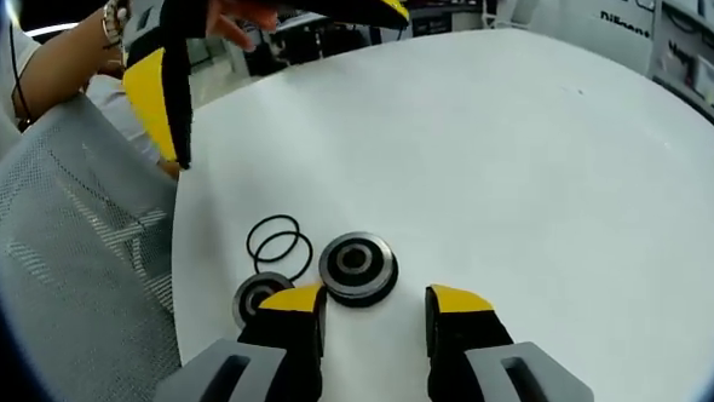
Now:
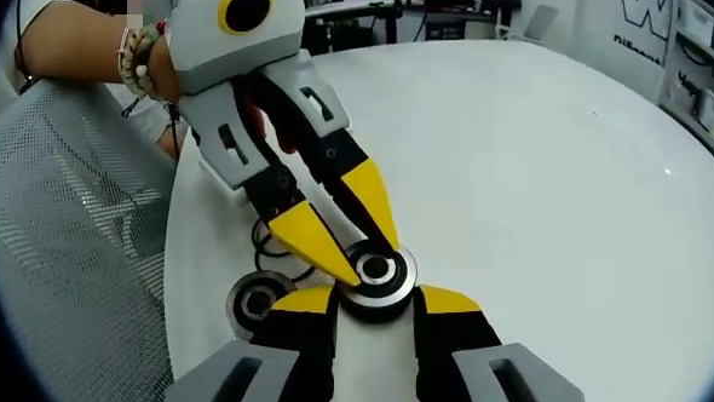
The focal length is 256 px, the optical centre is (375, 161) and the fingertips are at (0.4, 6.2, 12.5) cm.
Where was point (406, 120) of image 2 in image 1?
[391, 118]
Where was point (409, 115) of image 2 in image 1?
[394, 113]
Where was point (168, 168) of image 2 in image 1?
[170, 188]
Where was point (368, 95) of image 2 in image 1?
[357, 96]
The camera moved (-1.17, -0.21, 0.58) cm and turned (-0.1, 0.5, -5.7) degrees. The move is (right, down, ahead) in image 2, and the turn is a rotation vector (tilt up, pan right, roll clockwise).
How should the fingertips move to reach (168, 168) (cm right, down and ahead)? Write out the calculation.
Match in image 1: (170, 188)
Lens distortion: too large to triangulate
Depth by eye ≈ 22.6 cm
Right of the camera ≈ -24.0 cm
Down from the camera ≈ 0.9 cm
Offset = (right, down, depth) - fingertips = (-24.0, 0.9, 22.6) - (0.4, 6.2, 12.5) = (-24.4, -5.3, 10.1) cm
Would the fingertips close on that exact spot? no
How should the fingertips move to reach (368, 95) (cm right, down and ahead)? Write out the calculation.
Match in image 1: (357, 96)
Lens distortion: small
With the camera's turn undone = (357, 96) rotated by (0.1, -0.5, 5.7) degrees = (361, 94)
Parallax in x = 361 - 368 = -7 px, too small to triangulate
Depth by eye ≈ 34.3 cm
Right of the camera ≈ -1.0 cm
Down from the camera ≈ -9.1 cm
Offset = (right, down, depth) - fingertips = (-1.0, -9.1, 34.3) - (0.4, 6.2, 12.5) = (-1.4, -15.3, 21.8) cm
Would the fingertips close on that exact spot? no
